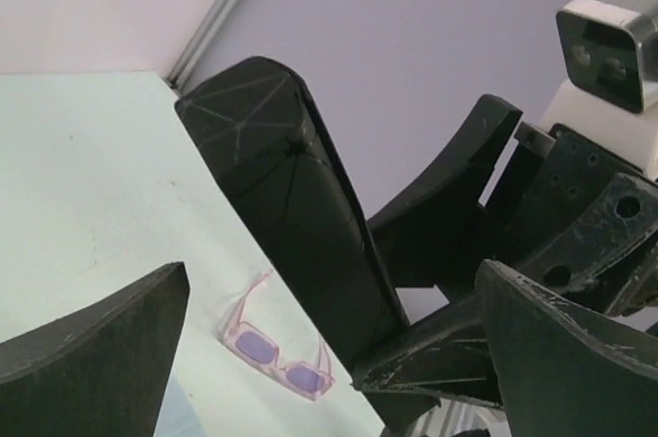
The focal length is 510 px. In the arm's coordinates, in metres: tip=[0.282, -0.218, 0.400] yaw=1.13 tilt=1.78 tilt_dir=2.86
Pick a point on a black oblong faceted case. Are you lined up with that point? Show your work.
Black oblong faceted case: at (250, 119)
Going straight down, the gripper lands at: (329, 260)
Error right in the picture ≈ -0.041 m
Error up in the picture ≈ 0.009 m
Picture right, in the arm's axes = (cos(yaw), sin(yaw)) = (cos(1.13), sin(1.13)) = (0.427, 0.904)
Picture up, in the arm's axes = (-sin(yaw), cos(yaw)) = (-0.904, 0.427)
Move = error right × picture right + error up × picture up = -0.041 × (0.427, 0.904) + 0.009 × (-0.904, 0.427) = (-0.026, -0.033) m
New position = tip + move = (0.282, -0.218) + (-0.026, -0.033) = (0.256, -0.251) m
Distance to move = √((-0.026)² + (-0.033)²) = 0.042 m
Lined up (within 0.02 m)? 0.042 ≥ 0.02, so no
